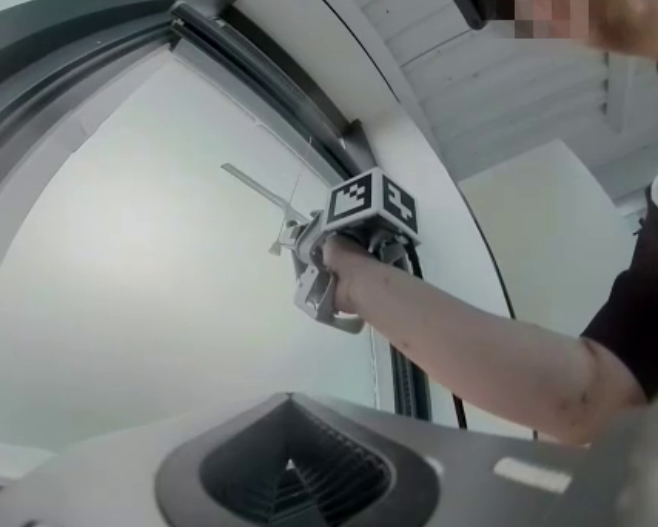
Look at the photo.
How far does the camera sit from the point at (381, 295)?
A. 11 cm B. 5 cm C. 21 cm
C
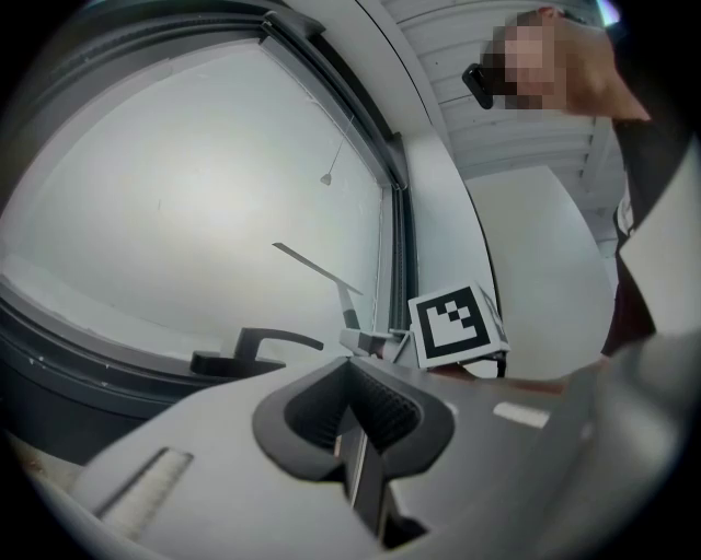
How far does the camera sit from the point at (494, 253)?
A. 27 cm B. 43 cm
B
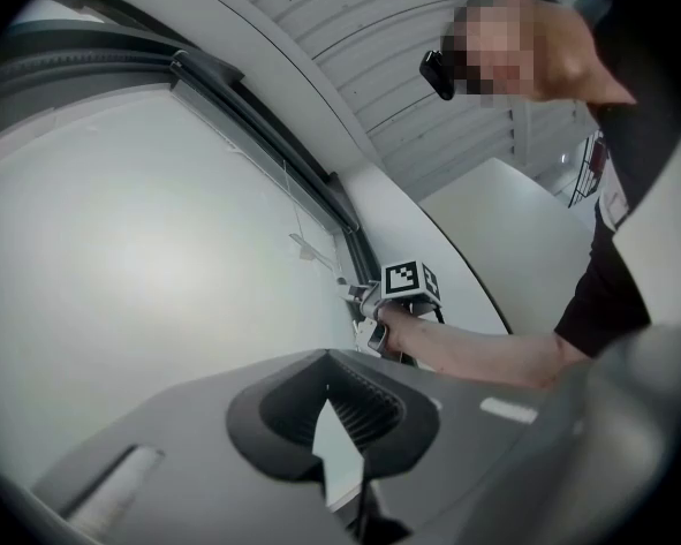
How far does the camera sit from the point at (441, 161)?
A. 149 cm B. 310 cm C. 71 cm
A
